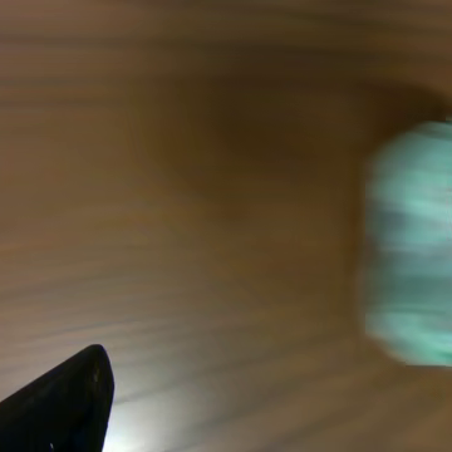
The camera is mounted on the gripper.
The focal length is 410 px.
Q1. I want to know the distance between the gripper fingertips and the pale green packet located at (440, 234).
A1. I estimate 10.8 cm.

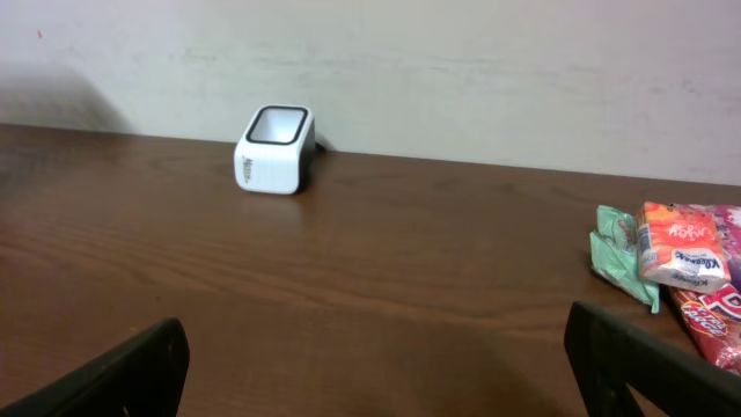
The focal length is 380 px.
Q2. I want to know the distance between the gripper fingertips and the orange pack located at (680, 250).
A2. I estimate 34.2 cm.

